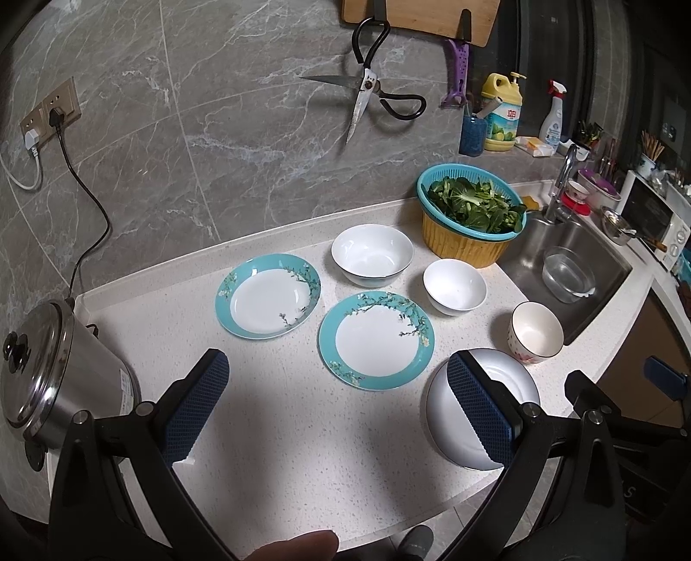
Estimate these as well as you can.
Estimate the camera's range to the spot at pixel 318,389. (Unit: inches) Use a full sentence.
The depth of the spot at pixel 318,389 is 15.9 inches.
how far the spot at pixel 436,91 from the spot at pixel 430,329
(Unit: inches) Use a full sentence.
The spot at pixel 436,91 and the spot at pixel 430,329 sit about 20.3 inches from each other.
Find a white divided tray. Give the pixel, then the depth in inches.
I can't answer that: there isn't a white divided tray in the photo.
